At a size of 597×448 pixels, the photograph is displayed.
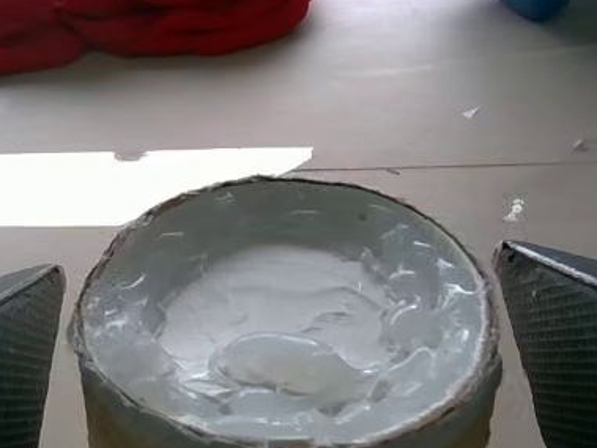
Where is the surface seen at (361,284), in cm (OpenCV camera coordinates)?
(0.8, 0.8, 8.2)

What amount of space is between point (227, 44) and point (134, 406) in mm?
342

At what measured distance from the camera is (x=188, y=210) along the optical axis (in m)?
0.09

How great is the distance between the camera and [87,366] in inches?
2.62

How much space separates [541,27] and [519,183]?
0.674ft

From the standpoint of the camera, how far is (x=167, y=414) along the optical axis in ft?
0.21

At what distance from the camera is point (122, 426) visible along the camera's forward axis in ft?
0.21

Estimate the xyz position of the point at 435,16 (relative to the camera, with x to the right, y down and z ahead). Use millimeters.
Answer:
(93, -142, 440)

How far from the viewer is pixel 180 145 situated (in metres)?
0.28

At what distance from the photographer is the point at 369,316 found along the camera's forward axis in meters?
0.08

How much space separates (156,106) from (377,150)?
0.399 feet

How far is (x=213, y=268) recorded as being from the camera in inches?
3.24

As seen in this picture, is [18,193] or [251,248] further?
[18,193]

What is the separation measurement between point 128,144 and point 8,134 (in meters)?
0.07

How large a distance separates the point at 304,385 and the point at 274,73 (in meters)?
0.32

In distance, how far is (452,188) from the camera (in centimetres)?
25.2

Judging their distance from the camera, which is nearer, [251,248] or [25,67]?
[251,248]

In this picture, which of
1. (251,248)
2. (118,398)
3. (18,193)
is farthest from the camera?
(18,193)

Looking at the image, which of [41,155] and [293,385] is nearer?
[293,385]

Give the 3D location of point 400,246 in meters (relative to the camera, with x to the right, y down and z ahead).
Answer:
(0.014, 0.003, 0.086)

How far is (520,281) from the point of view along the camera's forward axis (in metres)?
0.09

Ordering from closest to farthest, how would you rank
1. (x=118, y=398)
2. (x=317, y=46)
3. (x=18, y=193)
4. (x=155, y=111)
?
(x=118, y=398) → (x=18, y=193) → (x=155, y=111) → (x=317, y=46)

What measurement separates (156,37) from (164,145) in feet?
0.38
